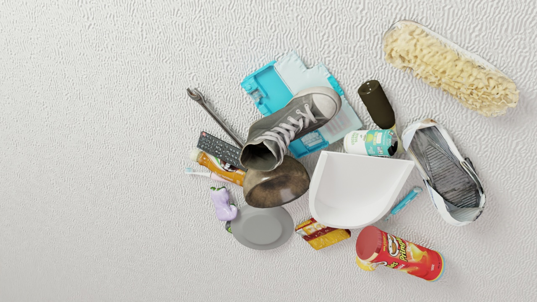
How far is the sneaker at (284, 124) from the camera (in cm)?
79.1
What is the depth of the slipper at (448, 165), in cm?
83.0
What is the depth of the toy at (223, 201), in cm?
106.2
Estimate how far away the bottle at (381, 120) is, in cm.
80.4
